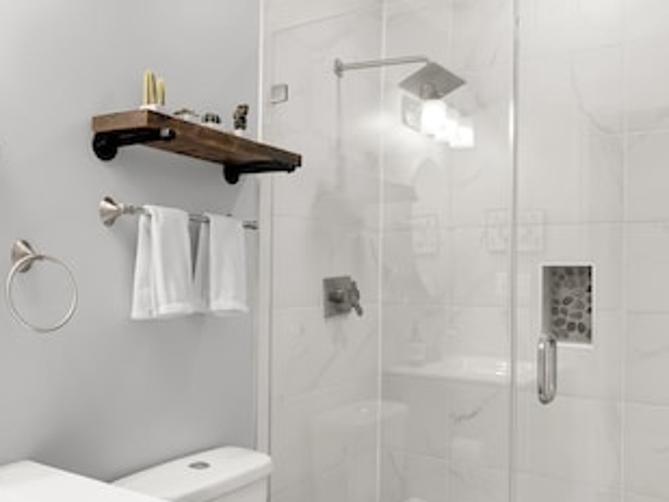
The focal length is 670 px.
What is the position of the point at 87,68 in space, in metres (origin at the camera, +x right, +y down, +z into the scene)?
(-0.54, -0.39, 1.41)

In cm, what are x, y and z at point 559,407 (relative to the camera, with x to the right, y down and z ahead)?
(68, 48, 210)

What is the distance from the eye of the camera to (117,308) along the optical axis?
1.47 m

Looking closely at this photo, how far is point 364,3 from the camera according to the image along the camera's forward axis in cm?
254

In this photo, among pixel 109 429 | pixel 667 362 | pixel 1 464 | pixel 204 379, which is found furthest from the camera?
pixel 667 362

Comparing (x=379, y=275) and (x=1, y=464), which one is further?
(x=379, y=275)

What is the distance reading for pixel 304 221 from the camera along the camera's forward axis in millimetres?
2091

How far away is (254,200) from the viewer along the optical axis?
1.95 m

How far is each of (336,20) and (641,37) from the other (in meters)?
0.90

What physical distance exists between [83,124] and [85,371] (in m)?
0.53

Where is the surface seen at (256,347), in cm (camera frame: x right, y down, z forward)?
(-24, 29, 194)

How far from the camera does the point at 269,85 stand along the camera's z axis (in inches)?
79.3

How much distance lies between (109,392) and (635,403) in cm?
154

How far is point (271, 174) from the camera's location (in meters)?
2.02

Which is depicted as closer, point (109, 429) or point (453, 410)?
point (109, 429)

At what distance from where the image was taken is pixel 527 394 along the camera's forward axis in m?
2.03

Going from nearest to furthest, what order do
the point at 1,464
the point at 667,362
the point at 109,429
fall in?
the point at 1,464
the point at 109,429
the point at 667,362

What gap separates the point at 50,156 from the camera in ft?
4.34

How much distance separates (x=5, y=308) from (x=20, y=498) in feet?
1.21

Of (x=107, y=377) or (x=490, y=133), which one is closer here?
(x=107, y=377)

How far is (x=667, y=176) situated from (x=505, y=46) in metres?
0.60

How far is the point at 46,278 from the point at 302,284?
911 millimetres

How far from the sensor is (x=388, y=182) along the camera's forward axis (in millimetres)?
2106
